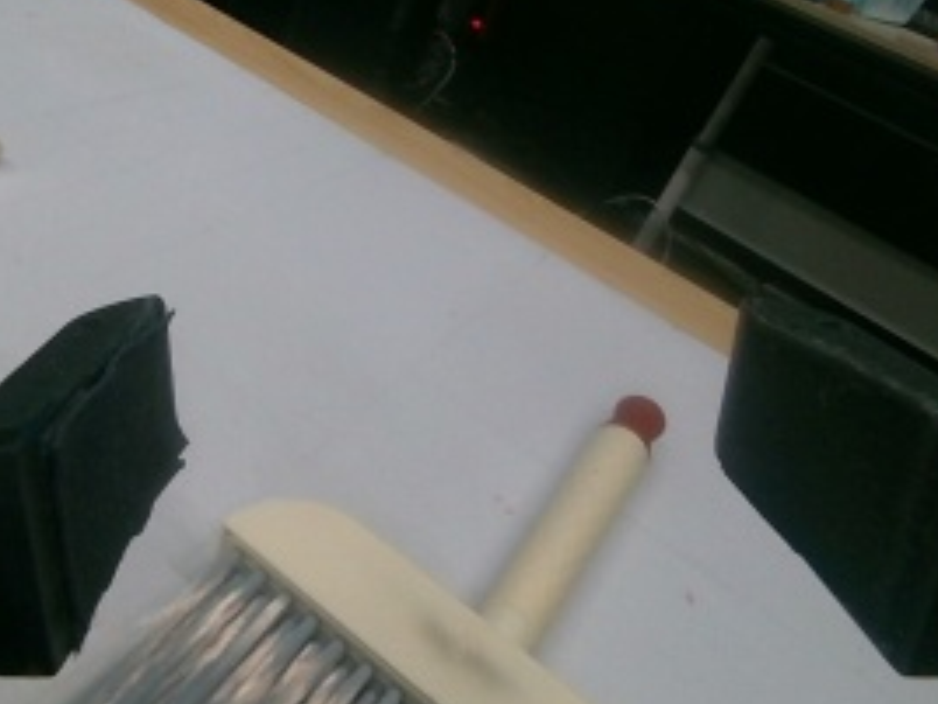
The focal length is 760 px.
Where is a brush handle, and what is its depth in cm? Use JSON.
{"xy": [519, 607], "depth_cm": 22.7}
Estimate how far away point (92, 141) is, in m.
0.390
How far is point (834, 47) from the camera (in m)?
0.945
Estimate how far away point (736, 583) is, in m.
0.282
